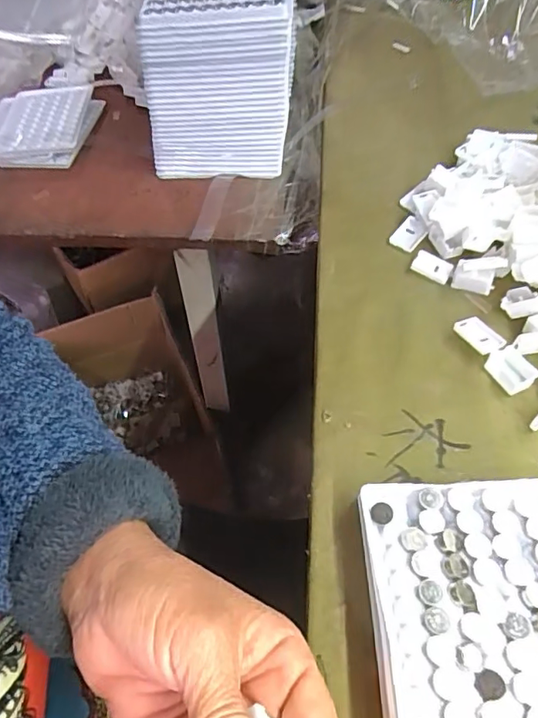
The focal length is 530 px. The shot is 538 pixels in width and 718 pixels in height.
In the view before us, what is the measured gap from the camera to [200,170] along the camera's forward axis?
1.758ft

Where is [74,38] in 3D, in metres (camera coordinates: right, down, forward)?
(-0.242, -0.396, 0.643)

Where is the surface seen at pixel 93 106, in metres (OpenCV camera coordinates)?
(-0.210, -0.299, 0.619)

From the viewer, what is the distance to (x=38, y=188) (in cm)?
55.0

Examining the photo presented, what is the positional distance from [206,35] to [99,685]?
46.2 centimetres

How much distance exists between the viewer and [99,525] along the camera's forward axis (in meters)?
0.226

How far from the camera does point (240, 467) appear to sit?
1.168 metres

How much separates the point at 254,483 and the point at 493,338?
0.823 metres

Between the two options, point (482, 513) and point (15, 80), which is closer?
point (482, 513)

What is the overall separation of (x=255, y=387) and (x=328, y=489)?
0.964 metres

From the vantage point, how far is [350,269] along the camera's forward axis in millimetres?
396

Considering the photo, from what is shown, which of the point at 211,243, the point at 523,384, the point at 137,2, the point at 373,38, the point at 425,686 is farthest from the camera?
the point at 137,2

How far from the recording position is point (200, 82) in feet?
1.604

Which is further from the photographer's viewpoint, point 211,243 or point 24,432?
point 211,243

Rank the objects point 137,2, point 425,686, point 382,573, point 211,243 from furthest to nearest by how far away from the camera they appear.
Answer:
point 137,2
point 211,243
point 382,573
point 425,686

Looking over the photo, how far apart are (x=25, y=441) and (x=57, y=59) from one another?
620 mm

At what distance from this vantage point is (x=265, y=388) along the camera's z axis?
124.6 centimetres

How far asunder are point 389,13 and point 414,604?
546 millimetres

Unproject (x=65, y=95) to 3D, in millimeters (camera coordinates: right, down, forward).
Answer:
(-247, -318, 627)

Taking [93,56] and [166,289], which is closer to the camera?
[93,56]

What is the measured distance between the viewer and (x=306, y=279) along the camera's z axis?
1180 mm

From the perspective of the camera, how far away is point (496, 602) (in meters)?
0.242

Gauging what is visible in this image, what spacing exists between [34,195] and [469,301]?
0.437 metres
